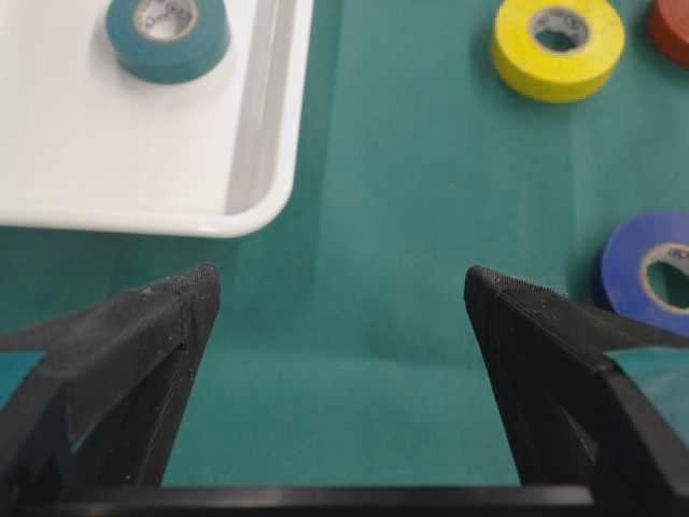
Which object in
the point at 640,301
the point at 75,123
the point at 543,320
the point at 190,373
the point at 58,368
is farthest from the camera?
the point at 75,123

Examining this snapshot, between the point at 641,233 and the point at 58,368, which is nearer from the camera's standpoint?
the point at 58,368

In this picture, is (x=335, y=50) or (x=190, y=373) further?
(x=335, y=50)

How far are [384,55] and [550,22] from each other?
0.102 meters

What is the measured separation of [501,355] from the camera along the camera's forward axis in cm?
14.3

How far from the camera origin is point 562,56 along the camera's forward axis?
0.388 metres

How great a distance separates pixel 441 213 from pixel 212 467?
0.175m

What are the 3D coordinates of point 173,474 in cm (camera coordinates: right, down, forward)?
(-7.5, 10.4, 32.2)

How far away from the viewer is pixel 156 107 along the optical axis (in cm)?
39.8

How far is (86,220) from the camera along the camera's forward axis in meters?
0.328

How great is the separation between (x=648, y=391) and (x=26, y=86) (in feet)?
1.318

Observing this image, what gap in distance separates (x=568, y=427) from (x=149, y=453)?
78mm

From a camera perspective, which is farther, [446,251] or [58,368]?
[446,251]

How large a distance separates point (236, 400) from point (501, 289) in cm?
22.1

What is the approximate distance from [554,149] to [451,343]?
0.425ft

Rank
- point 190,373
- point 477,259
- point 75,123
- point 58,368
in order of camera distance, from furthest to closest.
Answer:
point 75,123
point 477,259
point 190,373
point 58,368

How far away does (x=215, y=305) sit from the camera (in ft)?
0.537

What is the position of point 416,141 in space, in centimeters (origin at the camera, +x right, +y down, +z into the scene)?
(4.7, -6.3, 38.9)

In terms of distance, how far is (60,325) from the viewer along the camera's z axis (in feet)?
0.369

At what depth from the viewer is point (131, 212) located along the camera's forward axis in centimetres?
33.1

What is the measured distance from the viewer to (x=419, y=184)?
37.8 cm

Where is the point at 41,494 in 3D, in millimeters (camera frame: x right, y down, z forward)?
(-36, 30, 85)

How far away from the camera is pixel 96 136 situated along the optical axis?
39.1 cm
